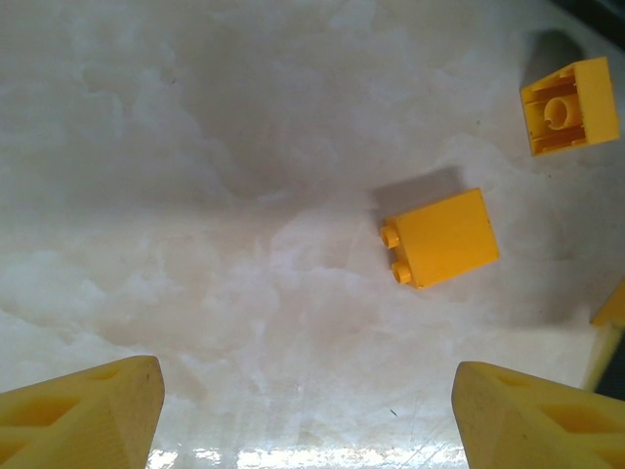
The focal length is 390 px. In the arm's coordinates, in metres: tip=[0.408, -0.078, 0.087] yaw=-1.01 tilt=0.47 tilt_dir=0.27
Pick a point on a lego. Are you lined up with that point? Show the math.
Lego: pixel (569, 107)
Where the gripper would land: (283, 317)
Offset right in the picture ≈ 0.114 m
Offset up in the picture ≈ 0.087 m
Picture right, in the arm's axes = (cos(yaw), sin(yaw)) = (cos(-1.01), sin(-1.01)) = (0.532, -0.847)
Picture up, in the arm's axes = (-sin(yaw), cos(yaw)) = (0.847, 0.532)
Move = offset right × picture right + offset up × picture up = 0.114 × (0.532, -0.847) + 0.087 × (0.847, 0.532) = (0.134, -0.050) m
Goal = tip + move = (0.408, -0.078) + (0.134, -0.050) = (0.542, -0.128) m
Distance to move = √(0.134² + (-0.050)²) = 0.143 m
Lined up (within 0.02 m)? 0.143 ≥ 0.02, so no
